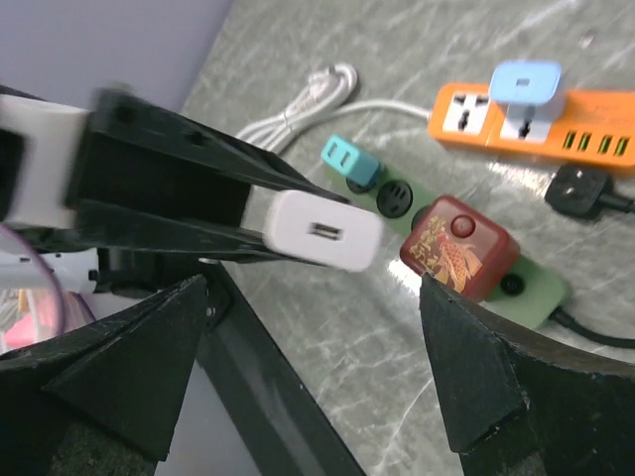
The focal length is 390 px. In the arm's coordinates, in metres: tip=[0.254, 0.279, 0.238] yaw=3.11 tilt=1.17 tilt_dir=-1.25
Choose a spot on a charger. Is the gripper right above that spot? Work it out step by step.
Charger: pixel (310, 227)
Where the gripper would land: (492, 294)
Offset right in the image ≈ -0.005 m
Offset up in the image ≈ 0.023 m
Image right, in the arm's axes = (cos(yaw), sin(yaw)) = (cos(3.11), sin(3.11)) = (-1.000, 0.032)
Image up, in the arm's axes = (-sin(yaw), cos(yaw)) = (-0.032, -1.000)
Move = offset right * image right + offset up * image up = -0.005 * (-1.000, 0.032) + 0.023 * (-0.032, -1.000) = (0.004, -0.023) m
New position = tip + move = (0.254, 0.279) + (0.004, -0.023) = (0.258, 0.256) m
Distance to move = sqrt(0.004^2 + (-0.023)^2) = 0.023 m
Lined up (within 0.02 m)? 0.023 >= 0.02, so no
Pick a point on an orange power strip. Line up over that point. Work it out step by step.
Orange power strip: pixel (593, 131)
Where the gripper would land: (492, 294)
Offset right in the image ≈ 0.084 m
Offset up in the image ≈ 0.111 m
Image right, in the arm's axes = (cos(yaw), sin(yaw)) = (cos(3.11), sin(3.11)) = (-1.000, 0.032)
Image up, in the arm's axes = (-sin(yaw), cos(yaw)) = (-0.032, -1.000)
Move = offset right * image right + offset up * image up = 0.084 * (-1.000, 0.032) + 0.111 * (-0.032, -1.000) = (-0.088, -0.108) m
New position = tip + move = (0.254, 0.279) + (-0.088, -0.108) = (0.166, 0.171) m
Distance to move = sqrt((-0.088)^2 + (-0.108)^2) = 0.139 m
Lined up before moving (within 0.02 m)? 0.139 >= 0.02, so no
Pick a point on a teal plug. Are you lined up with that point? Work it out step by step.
Teal plug: pixel (353, 163)
Where the gripper would land: (492, 294)
Offset right in the image ≈ -0.085 m
Offset up in the image ≈ 0.111 m
Image right, in the arm's axes = (cos(yaw), sin(yaw)) = (cos(3.11), sin(3.11)) = (-1.000, 0.032)
Image up, in the arm's axes = (-sin(yaw), cos(yaw)) = (-0.032, -1.000)
Move = offset right * image right + offset up * image up = -0.085 * (-1.000, 0.032) + 0.111 * (-0.032, -1.000) = (0.081, -0.114) m
New position = tip + move = (0.254, 0.279) + (0.081, -0.114) = (0.335, 0.165) m
Distance to move = sqrt(0.081^2 + (-0.114)^2) = 0.140 m
Lined up (within 0.02 m)? 0.140 >= 0.02, so no
